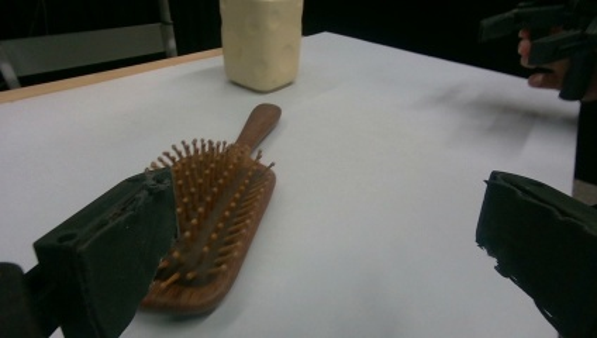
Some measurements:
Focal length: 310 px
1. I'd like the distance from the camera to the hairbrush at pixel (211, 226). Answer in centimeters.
17.3 cm.
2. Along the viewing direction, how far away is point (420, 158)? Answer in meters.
0.296 m.
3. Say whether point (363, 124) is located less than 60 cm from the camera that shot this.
Yes.
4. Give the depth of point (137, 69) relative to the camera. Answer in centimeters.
50.5 cm.
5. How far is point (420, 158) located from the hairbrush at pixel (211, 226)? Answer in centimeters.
21.2 cm.
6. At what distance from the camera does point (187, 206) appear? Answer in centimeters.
16.9 cm.
